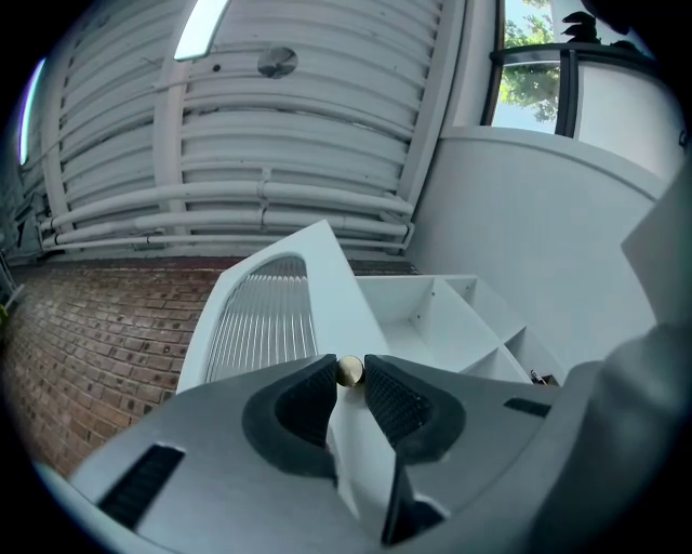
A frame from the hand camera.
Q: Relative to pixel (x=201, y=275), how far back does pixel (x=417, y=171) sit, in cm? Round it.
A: Pixel (x=417, y=171) sits 36 cm further back.
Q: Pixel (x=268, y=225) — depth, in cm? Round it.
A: Roughly 89 cm.
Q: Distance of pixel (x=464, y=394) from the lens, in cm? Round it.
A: About 4 cm from the camera.
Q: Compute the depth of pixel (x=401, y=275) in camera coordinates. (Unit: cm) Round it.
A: Close to 121 cm.
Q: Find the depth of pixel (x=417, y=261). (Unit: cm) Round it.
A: About 134 cm.
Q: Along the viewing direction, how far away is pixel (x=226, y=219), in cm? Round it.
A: Its depth is about 77 cm.
